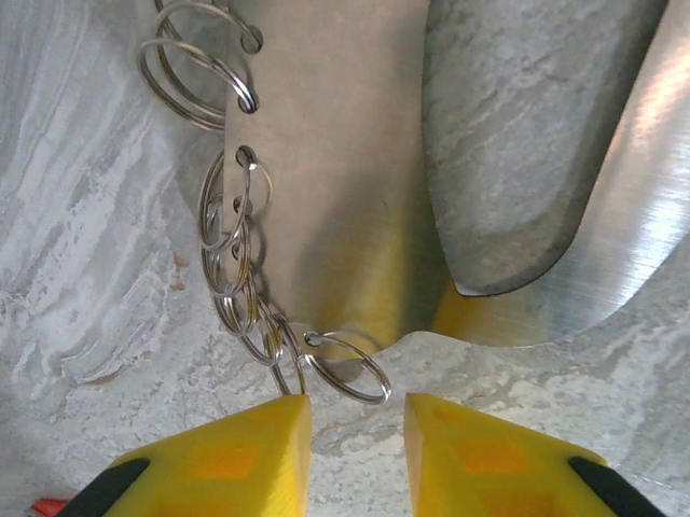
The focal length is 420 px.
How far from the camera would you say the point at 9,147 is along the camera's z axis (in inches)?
4.41

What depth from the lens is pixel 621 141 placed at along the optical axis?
66 mm

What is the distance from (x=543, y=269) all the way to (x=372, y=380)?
4.7 cm

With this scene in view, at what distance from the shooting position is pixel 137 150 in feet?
0.322

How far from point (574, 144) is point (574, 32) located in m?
0.017

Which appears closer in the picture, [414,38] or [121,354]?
[414,38]

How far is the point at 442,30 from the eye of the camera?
6.8 cm

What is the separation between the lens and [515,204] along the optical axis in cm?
7.5

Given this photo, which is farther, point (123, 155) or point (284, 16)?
point (123, 155)

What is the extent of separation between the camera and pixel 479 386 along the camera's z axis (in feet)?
0.303

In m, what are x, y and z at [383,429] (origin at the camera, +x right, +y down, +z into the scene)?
(0.008, 0.043, 0.107)

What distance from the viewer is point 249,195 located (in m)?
0.093

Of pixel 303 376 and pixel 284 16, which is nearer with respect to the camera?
pixel 284 16

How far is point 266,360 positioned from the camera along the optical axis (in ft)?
0.365

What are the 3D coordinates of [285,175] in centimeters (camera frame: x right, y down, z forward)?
(-1.4, -1.7, 8.8)
